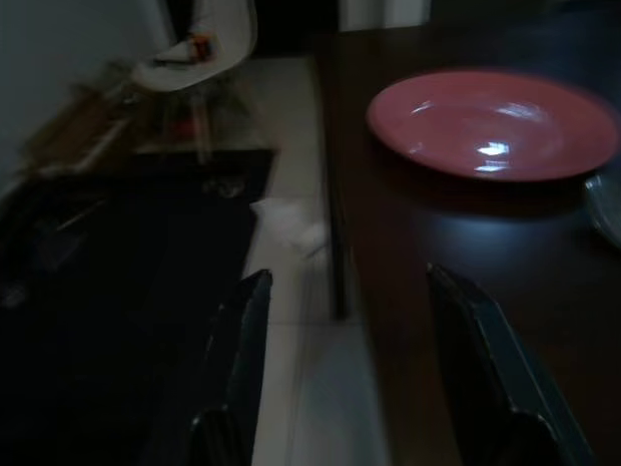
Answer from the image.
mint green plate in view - N
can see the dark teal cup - N
